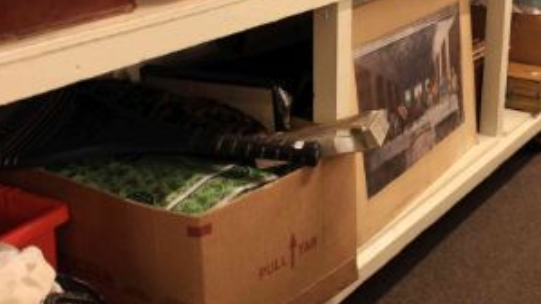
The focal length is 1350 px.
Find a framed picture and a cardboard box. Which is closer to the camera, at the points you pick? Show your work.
Framed picture: at (415, 93), depth ≈ 309.6 cm
Cardboard box: at (212, 263), depth ≈ 233.2 cm
Compare the depths: 233.2 < 309.6
Closer to the camera: cardboard box
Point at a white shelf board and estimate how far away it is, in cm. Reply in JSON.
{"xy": [409, 221], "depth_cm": 303.6}
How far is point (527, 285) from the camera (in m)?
3.07
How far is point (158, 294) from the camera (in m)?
2.38
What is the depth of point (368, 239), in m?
2.93
